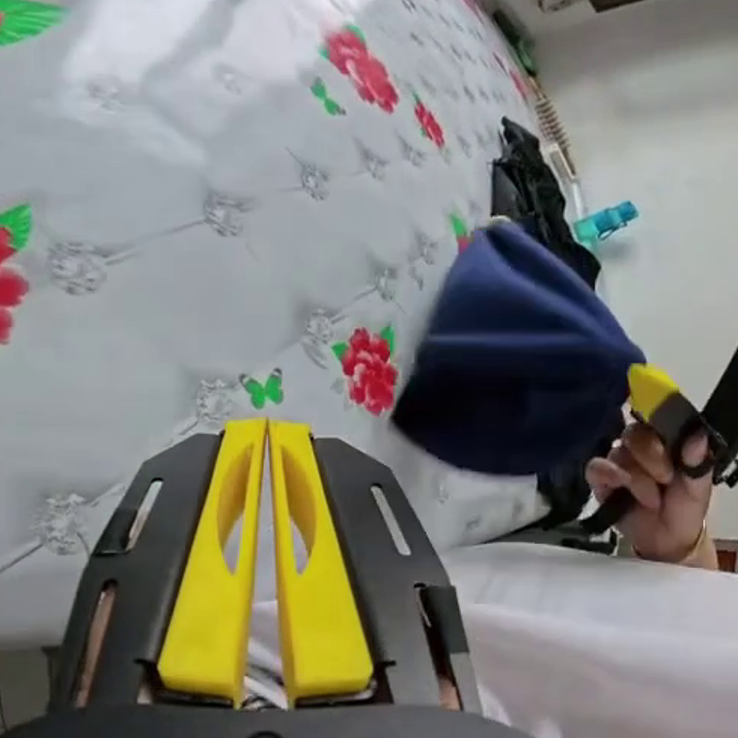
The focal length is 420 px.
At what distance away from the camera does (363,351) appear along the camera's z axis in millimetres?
347

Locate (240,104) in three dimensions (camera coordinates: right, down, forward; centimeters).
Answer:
(-8.4, -19.8, 27.4)

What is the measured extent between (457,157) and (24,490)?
64.8 centimetres

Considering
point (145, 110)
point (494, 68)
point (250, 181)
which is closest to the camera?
point (145, 110)

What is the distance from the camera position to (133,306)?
19.7cm

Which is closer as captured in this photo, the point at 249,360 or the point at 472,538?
the point at 249,360

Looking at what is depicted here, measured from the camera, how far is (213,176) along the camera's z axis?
0.819 ft

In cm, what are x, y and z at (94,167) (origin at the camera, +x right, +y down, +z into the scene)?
(-14.1, -11.6, 18.6)

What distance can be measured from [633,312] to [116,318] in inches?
57.97

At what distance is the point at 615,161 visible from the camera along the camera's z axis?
1316 millimetres

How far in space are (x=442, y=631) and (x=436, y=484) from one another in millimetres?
357

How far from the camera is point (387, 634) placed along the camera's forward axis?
0.209ft

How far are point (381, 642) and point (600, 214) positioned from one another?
148.8 centimetres

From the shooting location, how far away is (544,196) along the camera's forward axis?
80.3 centimetres

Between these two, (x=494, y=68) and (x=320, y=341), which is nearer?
(x=320, y=341)

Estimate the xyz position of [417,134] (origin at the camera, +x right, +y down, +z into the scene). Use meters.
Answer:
(0.073, -0.296, 0.507)

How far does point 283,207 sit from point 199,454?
0.245m

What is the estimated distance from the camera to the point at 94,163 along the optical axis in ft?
0.610

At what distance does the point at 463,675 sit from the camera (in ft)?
0.195

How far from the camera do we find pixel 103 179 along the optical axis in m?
0.190

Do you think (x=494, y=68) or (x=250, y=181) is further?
(x=494, y=68)

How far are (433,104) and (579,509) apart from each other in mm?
797

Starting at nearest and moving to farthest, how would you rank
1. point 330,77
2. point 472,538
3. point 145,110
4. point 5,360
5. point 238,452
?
point 238,452
point 5,360
point 145,110
point 330,77
point 472,538
